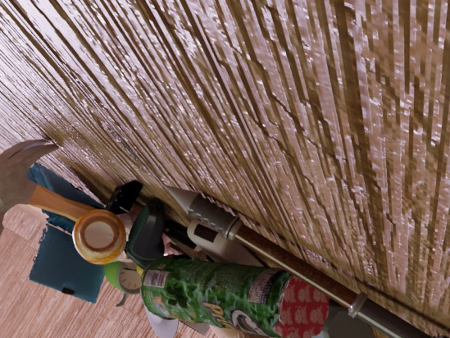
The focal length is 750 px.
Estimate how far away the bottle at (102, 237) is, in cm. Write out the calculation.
Edge pixels: (99, 209), (99, 265)
Physical span across the view ≈ 6.8 cm
Apparent span = 265 − 209 = 56 px
Distance = focal length × physical span / apparent span = 750 × 6.8 / 56 = 91.1 cm
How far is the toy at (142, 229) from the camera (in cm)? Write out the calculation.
Edge pixels: (155, 198), (142, 267)
Physical span across the view ≈ 9.4 cm
Apparent span = √((155 − 142)² + (267 − 198)²) = 70 px
Distance = focal length × physical span / apparent span = 750 × 9.4 / 70 = 100.7 cm
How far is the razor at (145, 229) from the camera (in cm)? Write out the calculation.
Edge pixels: (148, 200), (146, 267)
Physical span across the view ≈ 8.1 cm
Apparent span = √((148 − 146)² + (267 − 200)²) = 67 px
Distance = focal length × physical span / apparent span = 750 × 8.1 / 67 = 90.7 cm
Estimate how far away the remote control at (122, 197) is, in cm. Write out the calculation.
Edge pixels: (134, 179), (116, 214)
Physical span across the view ≈ 4.6 cm
Apparent span = √((134 − 116)² + (214 − 179)²) = 39 px
Distance = focal length × physical span / apparent span = 750 × 4.6 / 39 = 88.5 cm
